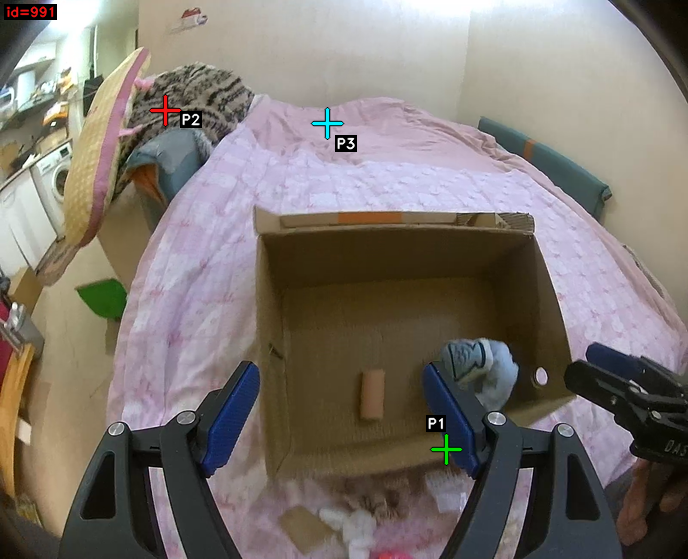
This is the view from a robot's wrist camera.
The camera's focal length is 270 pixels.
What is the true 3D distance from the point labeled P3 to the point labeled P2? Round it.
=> roughly 86 cm
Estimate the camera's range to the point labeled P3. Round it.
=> roughly 116 cm
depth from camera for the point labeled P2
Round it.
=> roughly 51 cm
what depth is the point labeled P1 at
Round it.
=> roughly 16 cm
